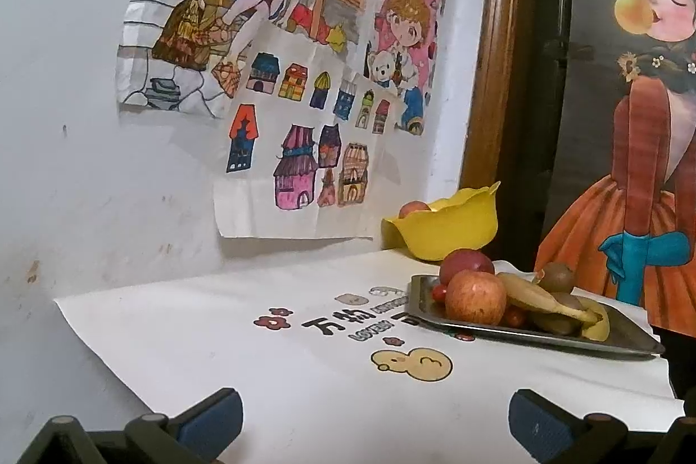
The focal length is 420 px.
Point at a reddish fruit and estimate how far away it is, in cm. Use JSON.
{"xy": [477, 295], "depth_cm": 41.0}
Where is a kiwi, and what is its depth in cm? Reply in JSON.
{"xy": [557, 278], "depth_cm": 48.1}
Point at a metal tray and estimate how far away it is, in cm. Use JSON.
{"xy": [639, 343], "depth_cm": 42.8}
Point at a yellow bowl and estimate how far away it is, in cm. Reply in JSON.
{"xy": [464, 219], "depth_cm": 67.2}
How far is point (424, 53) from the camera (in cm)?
73.2
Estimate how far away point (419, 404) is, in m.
0.267
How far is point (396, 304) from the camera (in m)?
0.476
